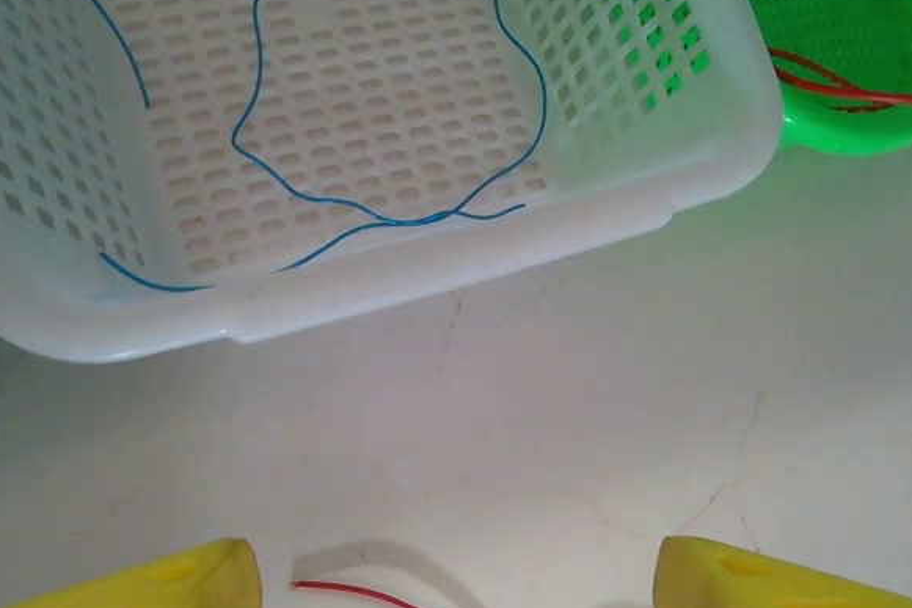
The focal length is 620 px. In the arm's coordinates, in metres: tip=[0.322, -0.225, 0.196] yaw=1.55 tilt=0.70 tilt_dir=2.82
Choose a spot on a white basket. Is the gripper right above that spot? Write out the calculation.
White basket: pixel (399, 96)
Spot straight below the gripper: (355, 509)
Gap right in the image ~ 0.016 m
Gap up in the image ~ 0.191 m
Image right, in the arm's axes = (cos(yaw), sin(yaw)) = (cos(1.55), sin(1.55)) = (0.021, 1.000)
Image up, in the arm's axes = (-sin(yaw), cos(yaw)) = (-1.000, 0.021)
Move = gap right * image right + gap up * image up = 0.016 * (0.021, 1.000) + 0.191 * (-1.000, 0.021) = (-0.191, 0.020) m
New position = tip + move = (0.322, -0.225) + (-0.191, 0.020) = (0.131, -0.205) m
Distance to move = sqrt((-0.191)**2 + 0.020**2) = 0.192 m
Lined up (within 0.02 m)? 0.192 >= 0.02, so no
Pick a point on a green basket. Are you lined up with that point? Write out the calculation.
Green basket: pixel (834, 14)
Spot straight below the gripper: (355, 509)
Gap right in the image ~ 0.276 m
Gap up in the image ~ 0.280 m
Image right, in the arm's axes = (cos(yaw), sin(yaw)) = (cos(1.55), sin(1.55)) = (0.021, 1.000)
Image up, in the arm's axes = (-sin(yaw), cos(yaw)) = (-1.000, 0.021)
Move = gap right * image right + gap up * image up = 0.276 * (0.021, 1.000) + 0.280 * (-1.000, 0.021) = (-0.274, 0.282) m
New position = tip + move = (0.322, -0.225) + (-0.274, 0.282) = (0.048, 0.057) m
Distance to move = sqrt((-0.274)**2 + 0.282**2) = 0.393 m
Lined up (within 0.02 m)? 0.393 >= 0.02, so no
